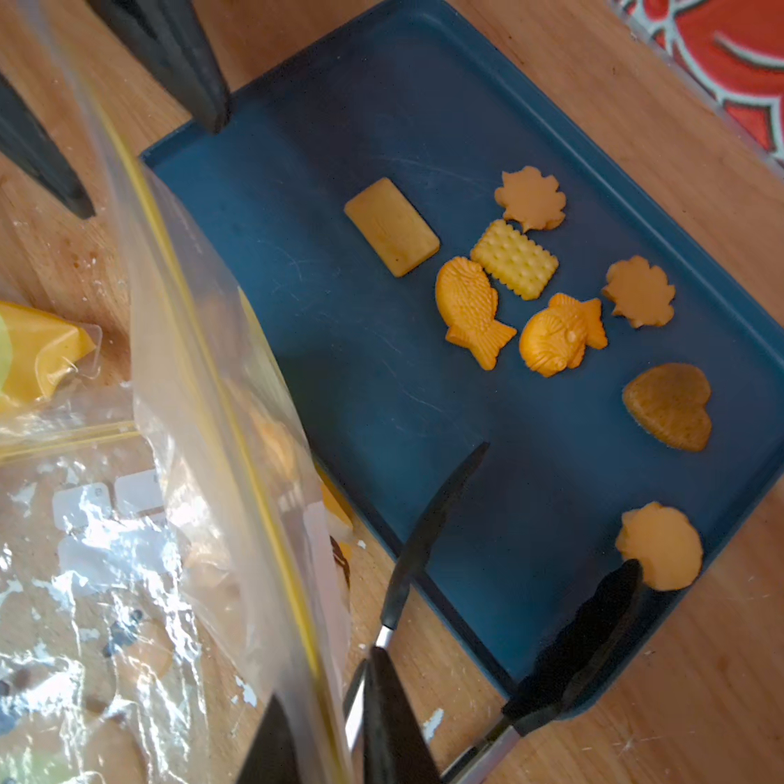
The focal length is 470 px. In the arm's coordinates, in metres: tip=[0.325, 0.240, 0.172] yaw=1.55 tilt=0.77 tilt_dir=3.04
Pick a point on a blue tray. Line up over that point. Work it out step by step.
Blue tray: pixel (405, 102)
Spot straight below the gripper: (340, 675)
Offset right in the image ≈ 0.055 m
Offset up in the image ≈ 0.304 m
Image right, in the arm's axes = (cos(yaw), sin(yaw)) = (cos(1.55), sin(1.55)) = (0.021, 1.000)
Image up, in the arm's axes = (-sin(yaw), cos(yaw)) = (-1.000, 0.021)
Move = offset right × image right + offset up × image up = 0.055 × (0.021, 1.000) + 0.304 × (-1.000, 0.021) = (-0.303, 0.061) m
New position = tip + move = (0.325, 0.240) + (-0.303, 0.061) = (0.022, 0.301) m
Distance to move = √((-0.303)² + 0.061²) = 0.309 m
Lined up before the move (within 0.02 m)? 0.309 ≥ 0.02, so no
